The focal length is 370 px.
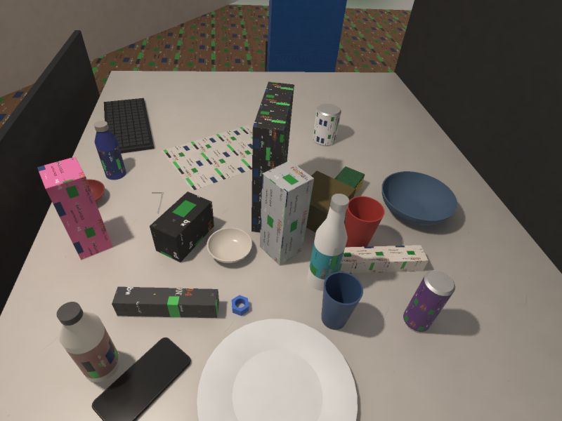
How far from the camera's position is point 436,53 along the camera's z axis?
1.292 m

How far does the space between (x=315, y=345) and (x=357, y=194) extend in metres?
0.462

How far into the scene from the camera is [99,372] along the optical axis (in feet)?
1.938

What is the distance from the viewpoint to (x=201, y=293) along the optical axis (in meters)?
0.693

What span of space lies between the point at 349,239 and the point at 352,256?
0.166 feet

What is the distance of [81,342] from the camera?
0.527 m

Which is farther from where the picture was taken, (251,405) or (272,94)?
(272,94)

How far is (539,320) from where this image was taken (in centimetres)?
75.0

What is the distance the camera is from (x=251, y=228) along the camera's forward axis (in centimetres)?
86.7

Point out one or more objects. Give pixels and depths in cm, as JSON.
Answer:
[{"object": "can", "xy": [326, 124], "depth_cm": 110.3}, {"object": "cup", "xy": [342, 293], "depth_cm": 70.6}]

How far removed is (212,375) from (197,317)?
0.401ft

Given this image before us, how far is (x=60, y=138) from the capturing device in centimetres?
113.0

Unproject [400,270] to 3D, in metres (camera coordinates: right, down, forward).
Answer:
(0.263, 0.133, 0.813)

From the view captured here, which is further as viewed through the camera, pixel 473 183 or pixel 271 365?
pixel 473 183

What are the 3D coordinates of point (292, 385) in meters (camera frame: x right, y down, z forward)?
(0.020, 0.296, 0.622)

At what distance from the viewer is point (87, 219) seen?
28.87 inches

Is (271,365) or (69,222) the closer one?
(271,365)

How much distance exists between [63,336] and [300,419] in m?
0.378
